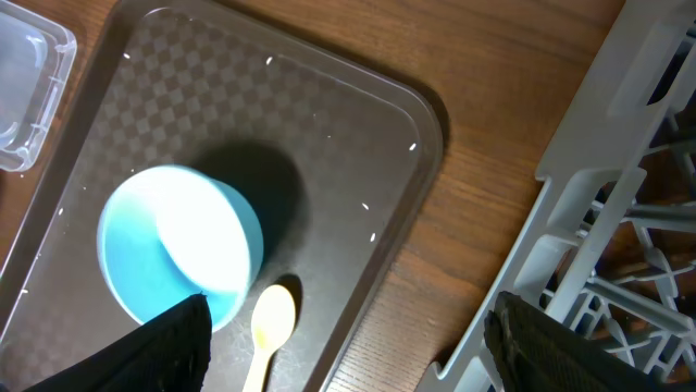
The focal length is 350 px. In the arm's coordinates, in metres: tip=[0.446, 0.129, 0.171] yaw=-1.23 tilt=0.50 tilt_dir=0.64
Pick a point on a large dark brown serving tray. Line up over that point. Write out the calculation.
Large dark brown serving tray: at (211, 94)
Where the gripper would land: (382, 251)
Gap right in the picture ≈ -0.141 m
Gap up in the picture ≈ 0.128 m
Picture right, in the arm's axes = (cos(yaw), sin(yaw)) = (cos(-1.23), sin(-1.23)) = (0.334, -0.942)
Picture up, in the arm's axes = (-sin(yaw), cos(yaw)) = (0.942, 0.334)
Move = gap right * picture right + gap up * picture up = -0.141 * (0.334, -0.942) + 0.128 * (0.942, 0.334) = (0.073, 0.176) m
Target = tip + move = (0.446, 0.129) + (0.073, 0.176) = (0.519, 0.305) m
Length of the move = sqrt(0.073^2 + 0.176^2) = 0.191 m
Already lined up (within 0.02 m)? 0.191 >= 0.02, so no
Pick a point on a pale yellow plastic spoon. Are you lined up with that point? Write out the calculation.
Pale yellow plastic spoon: at (274, 310)
Where the gripper would land: (382, 251)
Gap right in the picture ≈ -0.083 m
Gap up in the picture ≈ -0.047 m
Picture right, in the arm's axes = (cos(yaw), sin(yaw)) = (cos(-1.23), sin(-1.23)) = (0.334, -0.942)
Picture up, in the arm's axes = (-sin(yaw), cos(yaw)) = (0.942, 0.334)
Move = gap right * picture right + gap up * picture up = -0.083 * (0.334, -0.942) + (-0.047) * (0.942, 0.334) = (-0.072, 0.062) m
Target = tip + move = (0.446, 0.129) + (-0.072, 0.062) = (0.374, 0.191) m
Length of the move = sqrt((-0.072)^2 + 0.062^2) = 0.095 m
Lined up (within 0.02 m)? 0.095 >= 0.02, so no
